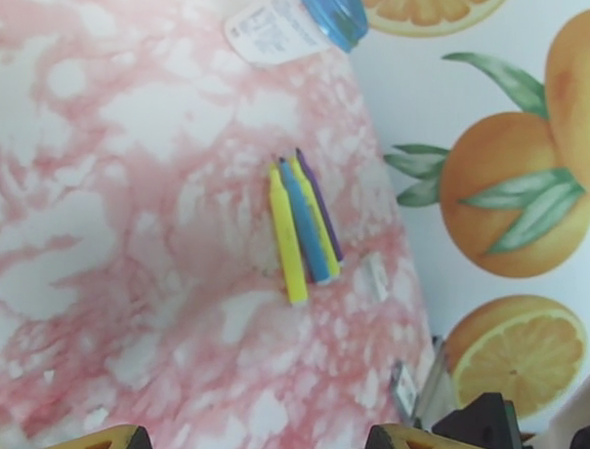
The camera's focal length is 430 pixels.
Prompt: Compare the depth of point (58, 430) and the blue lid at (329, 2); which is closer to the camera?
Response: Point (58, 430).

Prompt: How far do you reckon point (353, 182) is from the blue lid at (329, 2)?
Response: 248 millimeters.

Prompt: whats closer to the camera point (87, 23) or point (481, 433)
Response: Point (481, 433).

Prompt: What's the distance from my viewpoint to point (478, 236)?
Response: 664 millimeters.

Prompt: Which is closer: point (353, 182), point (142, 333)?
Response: Point (142, 333).

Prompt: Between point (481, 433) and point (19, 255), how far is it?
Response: 218 millimeters.

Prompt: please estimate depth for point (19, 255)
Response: 183 millimeters.

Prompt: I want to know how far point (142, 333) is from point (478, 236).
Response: 579 millimeters.

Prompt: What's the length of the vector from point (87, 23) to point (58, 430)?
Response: 248 millimeters.

